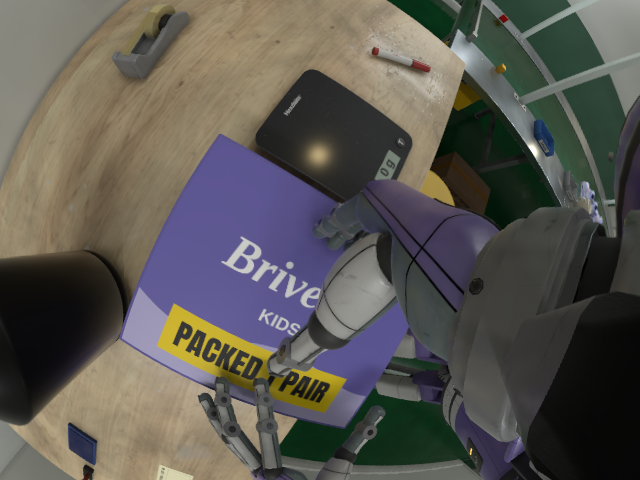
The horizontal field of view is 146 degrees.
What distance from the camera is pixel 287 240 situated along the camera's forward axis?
23.0cm

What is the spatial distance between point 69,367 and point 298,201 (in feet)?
0.944

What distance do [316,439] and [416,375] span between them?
1140 mm

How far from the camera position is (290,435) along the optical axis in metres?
1.251

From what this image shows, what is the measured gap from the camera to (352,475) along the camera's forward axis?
1.261 meters

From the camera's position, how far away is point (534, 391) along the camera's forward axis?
0.012 m

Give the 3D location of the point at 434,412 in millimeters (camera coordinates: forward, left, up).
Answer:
(1572, -943, -1420)

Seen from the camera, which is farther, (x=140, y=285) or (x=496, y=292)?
(x=140, y=285)

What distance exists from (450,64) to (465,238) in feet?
2.103

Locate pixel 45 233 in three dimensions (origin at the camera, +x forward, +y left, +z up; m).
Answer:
(0.237, 0.460, 0.011)

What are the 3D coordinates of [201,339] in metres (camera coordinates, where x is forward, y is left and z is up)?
(0.208, 0.113, -0.095)

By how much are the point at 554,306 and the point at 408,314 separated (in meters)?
0.047

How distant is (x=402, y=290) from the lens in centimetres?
7.4

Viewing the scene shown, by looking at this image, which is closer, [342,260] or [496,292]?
[496,292]

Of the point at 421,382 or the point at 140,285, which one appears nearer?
the point at 140,285

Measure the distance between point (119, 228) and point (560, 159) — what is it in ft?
5.771

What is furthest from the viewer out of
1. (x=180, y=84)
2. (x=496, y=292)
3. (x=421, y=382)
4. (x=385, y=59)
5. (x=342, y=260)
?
(x=421, y=382)

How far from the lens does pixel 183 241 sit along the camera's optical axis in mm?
204

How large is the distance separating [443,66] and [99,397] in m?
0.992

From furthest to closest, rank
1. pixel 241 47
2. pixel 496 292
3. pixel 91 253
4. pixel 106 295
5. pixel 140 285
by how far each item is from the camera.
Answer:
pixel 241 47 > pixel 91 253 > pixel 106 295 > pixel 140 285 > pixel 496 292

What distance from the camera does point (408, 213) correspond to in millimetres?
84

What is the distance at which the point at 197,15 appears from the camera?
294 mm

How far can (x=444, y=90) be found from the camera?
438 mm
